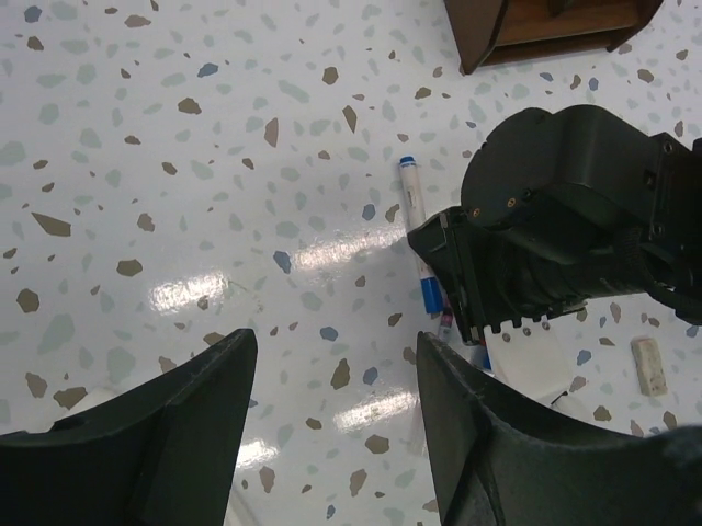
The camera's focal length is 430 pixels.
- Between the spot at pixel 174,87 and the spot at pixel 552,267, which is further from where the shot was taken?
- The spot at pixel 174,87 is farther.
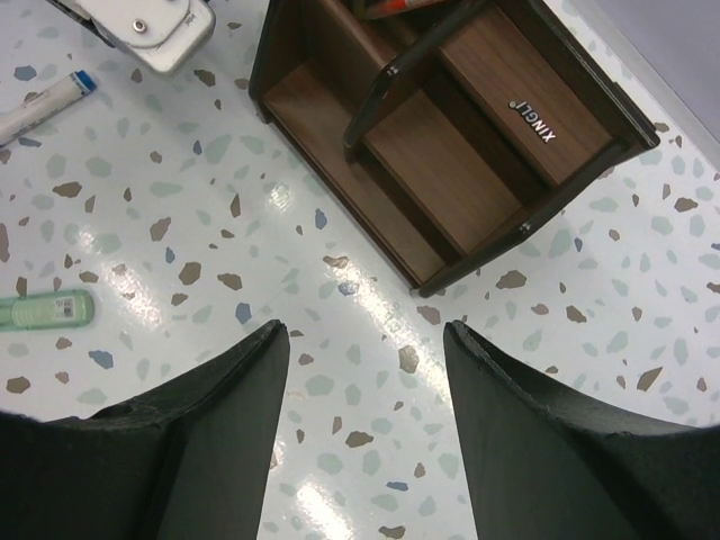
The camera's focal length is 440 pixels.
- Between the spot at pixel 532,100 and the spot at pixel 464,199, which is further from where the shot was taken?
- The spot at pixel 464,199 is farther.
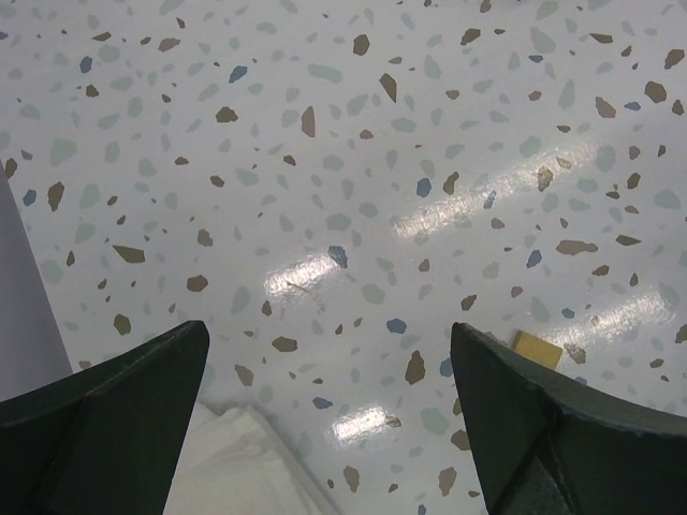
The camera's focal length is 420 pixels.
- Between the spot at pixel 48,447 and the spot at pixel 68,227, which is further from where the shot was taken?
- The spot at pixel 68,227 is farther.
